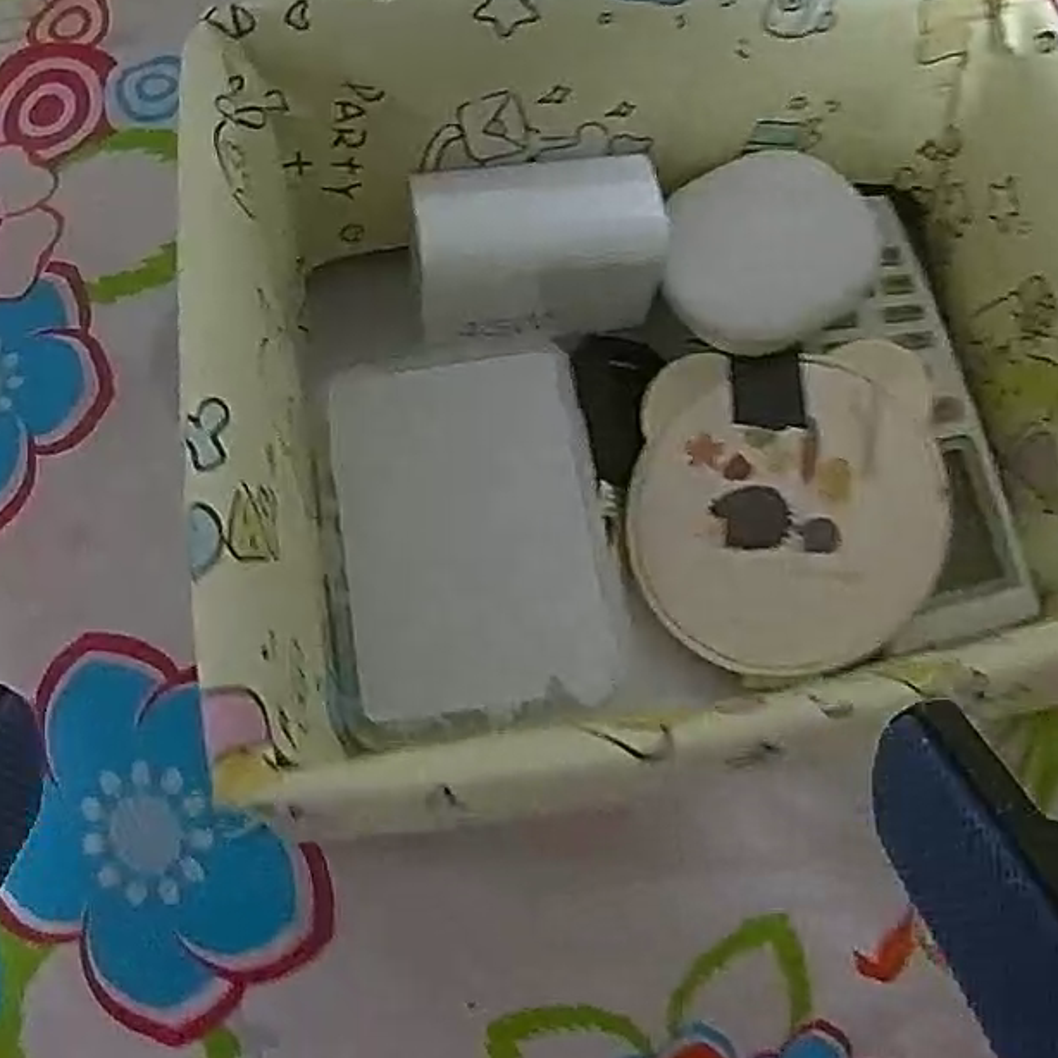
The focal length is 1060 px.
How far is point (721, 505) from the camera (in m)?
0.231
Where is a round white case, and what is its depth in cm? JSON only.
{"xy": [769, 248], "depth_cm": 23.4}
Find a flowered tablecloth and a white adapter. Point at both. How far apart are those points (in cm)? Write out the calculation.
Flowered tablecloth: pixel (476, 938), depth ~ 21.4 cm
White adapter: pixel (536, 240), depth ~ 22.6 cm
Difference in the image plane ~ 15.4 cm
Depth difference = 22.6 - 21.4 = 1.2 cm
Distance = sqrt(difference in the image plane**2 + depth difference**2) = sqrt(15.4**2 + 1.2**2) = 15.4 cm
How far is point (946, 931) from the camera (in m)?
0.087
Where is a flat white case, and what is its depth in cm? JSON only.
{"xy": [467, 533], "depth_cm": 21.4}
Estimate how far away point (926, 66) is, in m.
0.230
